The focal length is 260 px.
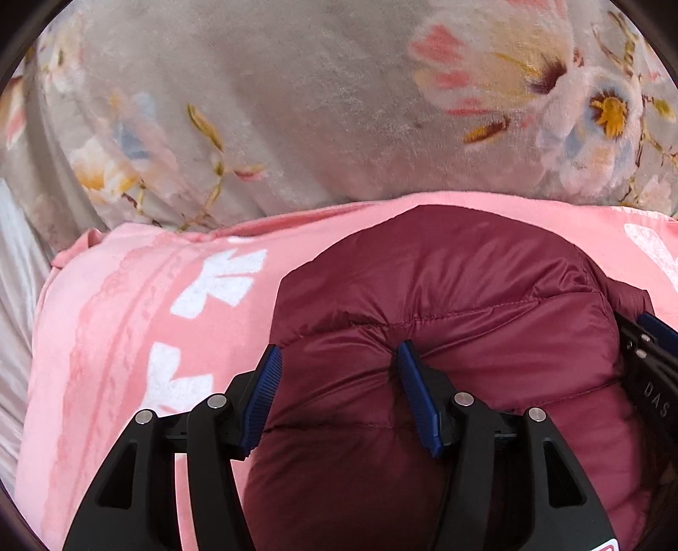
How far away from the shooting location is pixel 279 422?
0.108 meters

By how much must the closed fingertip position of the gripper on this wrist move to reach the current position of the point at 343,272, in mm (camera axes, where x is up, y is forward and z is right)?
(41, 6, 2)

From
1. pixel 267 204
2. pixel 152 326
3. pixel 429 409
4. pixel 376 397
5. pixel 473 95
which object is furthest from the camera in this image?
pixel 267 204

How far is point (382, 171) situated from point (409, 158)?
0.110 ft

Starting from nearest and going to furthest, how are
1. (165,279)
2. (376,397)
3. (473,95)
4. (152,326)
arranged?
1. (376,397)
2. (473,95)
3. (152,326)
4. (165,279)

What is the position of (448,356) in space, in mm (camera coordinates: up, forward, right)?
(-30, 102, 45)

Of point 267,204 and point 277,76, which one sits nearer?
point 277,76

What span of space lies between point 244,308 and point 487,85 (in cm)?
30.1

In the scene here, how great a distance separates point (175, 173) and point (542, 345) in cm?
39.5

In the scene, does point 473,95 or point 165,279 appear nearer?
point 473,95

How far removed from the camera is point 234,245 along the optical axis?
30.8 centimetres

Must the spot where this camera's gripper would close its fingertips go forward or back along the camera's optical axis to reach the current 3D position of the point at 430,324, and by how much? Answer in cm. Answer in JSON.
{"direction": "back", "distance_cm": 2.3}

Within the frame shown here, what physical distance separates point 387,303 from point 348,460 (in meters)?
0.070

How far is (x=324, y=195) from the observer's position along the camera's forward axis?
297 mm

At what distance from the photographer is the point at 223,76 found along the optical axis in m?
0.170

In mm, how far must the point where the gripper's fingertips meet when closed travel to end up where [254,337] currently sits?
102

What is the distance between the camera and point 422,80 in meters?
0.165

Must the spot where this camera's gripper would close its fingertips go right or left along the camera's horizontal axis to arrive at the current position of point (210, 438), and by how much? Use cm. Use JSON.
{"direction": "left", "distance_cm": 3.5}

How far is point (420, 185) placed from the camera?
0.883 feet

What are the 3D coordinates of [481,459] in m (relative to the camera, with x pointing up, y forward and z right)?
(-0.044, 0.048, 0.035)

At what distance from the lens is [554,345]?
0.082m

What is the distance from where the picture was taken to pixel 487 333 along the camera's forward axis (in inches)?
3.85

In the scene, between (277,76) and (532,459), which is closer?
(532,459)

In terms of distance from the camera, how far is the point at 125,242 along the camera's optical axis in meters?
0.301

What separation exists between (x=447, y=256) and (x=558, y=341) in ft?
0.217

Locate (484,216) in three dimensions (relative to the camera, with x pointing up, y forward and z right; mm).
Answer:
(36, 121, 76)

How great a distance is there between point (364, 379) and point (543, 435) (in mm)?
75
